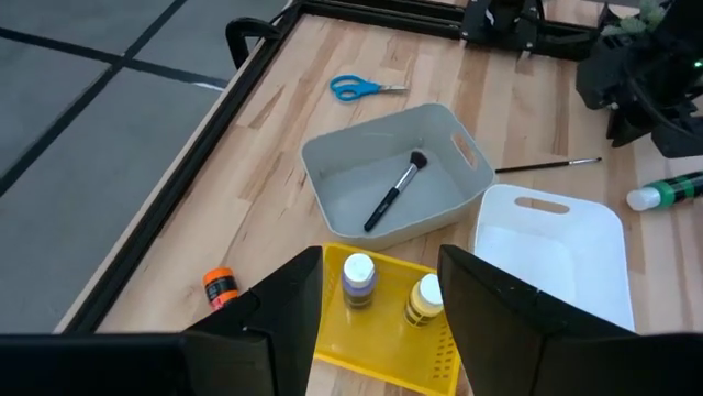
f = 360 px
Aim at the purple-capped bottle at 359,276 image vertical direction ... down
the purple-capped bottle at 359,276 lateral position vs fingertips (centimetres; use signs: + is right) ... -0.6
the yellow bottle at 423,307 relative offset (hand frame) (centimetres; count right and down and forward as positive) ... 5.1, 14.1, 16.9
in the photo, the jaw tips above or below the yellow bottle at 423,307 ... above
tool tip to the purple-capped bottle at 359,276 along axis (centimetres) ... 17.6
